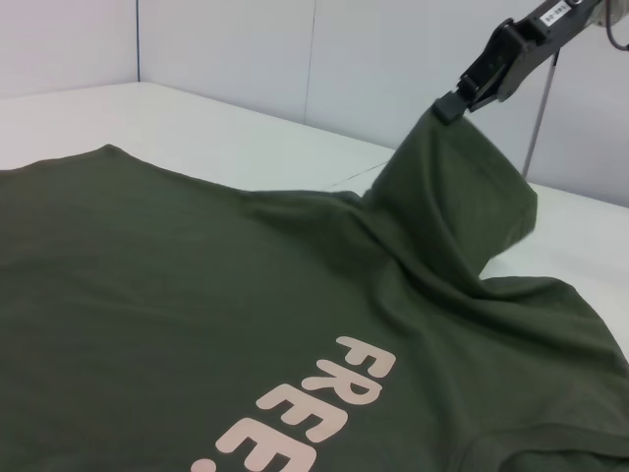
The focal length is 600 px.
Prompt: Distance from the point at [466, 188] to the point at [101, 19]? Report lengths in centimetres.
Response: 78.8 centimetres

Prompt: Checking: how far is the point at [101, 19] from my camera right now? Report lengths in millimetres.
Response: Its depth is about 1051 millimetres.

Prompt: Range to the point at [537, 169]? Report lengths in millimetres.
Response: It's 835 millimetres away.

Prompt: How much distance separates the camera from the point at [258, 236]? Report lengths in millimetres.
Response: The depth is 585 millimetres.

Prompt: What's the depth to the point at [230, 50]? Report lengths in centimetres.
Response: The camera is 104.1 centimetres from the point at [230, 50].

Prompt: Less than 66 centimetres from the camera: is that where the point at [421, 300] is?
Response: yes

